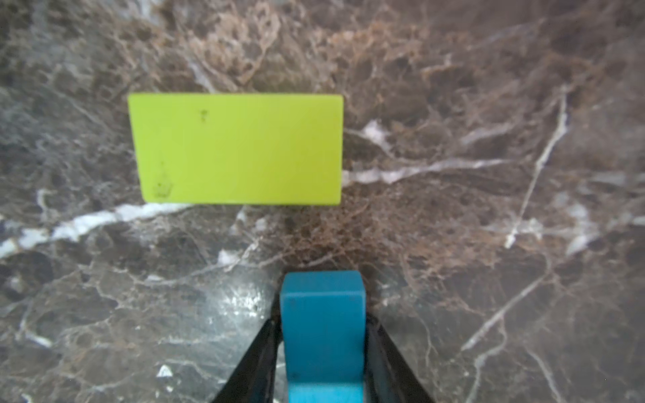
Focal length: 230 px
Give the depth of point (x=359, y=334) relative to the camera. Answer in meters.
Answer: 0.079
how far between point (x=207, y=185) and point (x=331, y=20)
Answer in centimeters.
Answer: 6.2
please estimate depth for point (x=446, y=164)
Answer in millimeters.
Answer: 82
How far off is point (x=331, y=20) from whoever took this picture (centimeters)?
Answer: 7.1
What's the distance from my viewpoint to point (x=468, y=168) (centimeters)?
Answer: 8.2
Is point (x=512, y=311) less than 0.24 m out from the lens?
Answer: Yes
